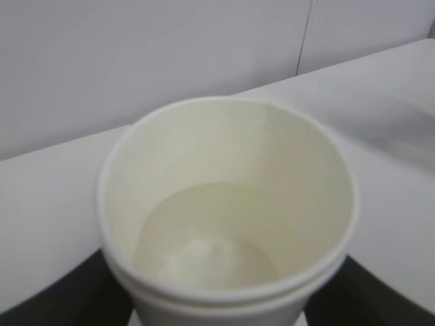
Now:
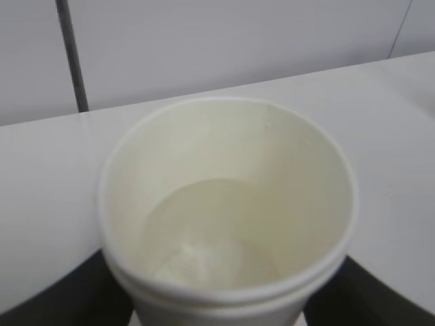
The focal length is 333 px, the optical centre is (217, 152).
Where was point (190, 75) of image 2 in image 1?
[96, 114]
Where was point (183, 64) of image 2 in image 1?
[86, 104]
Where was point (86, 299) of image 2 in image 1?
on the gripper
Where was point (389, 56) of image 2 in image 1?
[296, 74]
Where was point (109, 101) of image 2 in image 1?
[7, 151]
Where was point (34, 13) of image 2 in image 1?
out of view
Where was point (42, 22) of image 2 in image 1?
out of view
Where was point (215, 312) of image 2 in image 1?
moved
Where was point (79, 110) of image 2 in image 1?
out of view
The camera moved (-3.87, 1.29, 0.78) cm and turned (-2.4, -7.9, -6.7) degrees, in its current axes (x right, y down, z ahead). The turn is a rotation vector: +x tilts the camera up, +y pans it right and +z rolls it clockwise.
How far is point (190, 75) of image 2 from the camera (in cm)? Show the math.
In image 1: (96, 114)
Lens distortion: small
Without the rotation = (96, 114) rotated by (2.4, 7.9, 6.7) degrees = (151, 91)
Shift in x = 151 − 190 = -39 px
Pixels from centre = 151 − 217 = -66 px
Depth = (focal length × move right − pixels from centre × move ahead) ÷ shift = (333 × (-3.87) − (-66) × 0.78) ÷ (-39) = (-1288.71 − (-51.48)) ÷ (-39) = -1237.23 ÷ (-39) = 31.7 cm
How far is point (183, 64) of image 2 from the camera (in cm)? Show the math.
In image 1: (86, 104)
Lens distortion: small
Without the rotation = (86, 104) rotated by (2.4, 7.9, 6.7) degrees = (143, 80)
Shift in x = 143 − 183 = -40 px
Pixels from centre = 143 − 217 = -74 px
Depth = (focal length × move right − pixels from centre × move ahead) ÷ shift = (333 × (-3.87) − (-74) × 0.78) ÷ (-40) = (-1288.71 − (-57.72)) ÷ (-40) = -1230.99 ÷ (-40) = 30.8 cm
